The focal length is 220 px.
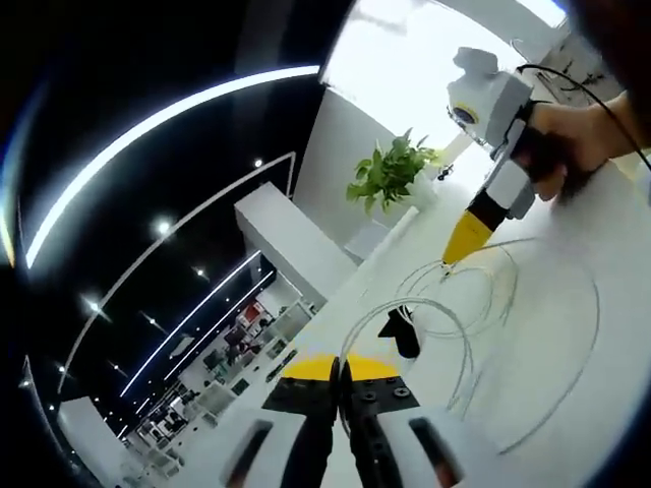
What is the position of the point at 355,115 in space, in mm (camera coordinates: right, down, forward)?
(244, -1713, 2210)

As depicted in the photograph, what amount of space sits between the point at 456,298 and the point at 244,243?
4.363 m

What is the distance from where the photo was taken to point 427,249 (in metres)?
0.388

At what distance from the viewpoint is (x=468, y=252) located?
0.146 metres

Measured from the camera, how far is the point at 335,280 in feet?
9.910

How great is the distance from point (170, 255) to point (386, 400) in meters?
3.728

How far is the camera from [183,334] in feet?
12.819

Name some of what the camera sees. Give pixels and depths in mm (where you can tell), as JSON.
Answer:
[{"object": "potted plant", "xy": [392, 175], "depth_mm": 806}, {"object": "black Velcro strap", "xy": [399, 331], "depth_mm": 196}, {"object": "white table", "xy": [571, 367]}]

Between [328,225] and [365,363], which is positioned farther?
[328,225]

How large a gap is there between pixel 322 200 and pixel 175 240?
2.519 meters

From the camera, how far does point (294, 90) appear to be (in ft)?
6.836

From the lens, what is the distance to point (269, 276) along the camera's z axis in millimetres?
4811

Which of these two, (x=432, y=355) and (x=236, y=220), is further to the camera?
(x=236, y=220)

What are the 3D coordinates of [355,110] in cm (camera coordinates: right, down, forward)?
(24.2, -175.9, 215.8)

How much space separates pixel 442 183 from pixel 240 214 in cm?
288.5

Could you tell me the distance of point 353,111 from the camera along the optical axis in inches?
86.01

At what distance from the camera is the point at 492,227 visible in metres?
0.128

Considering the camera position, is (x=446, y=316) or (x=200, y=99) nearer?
(x=446, y=316)
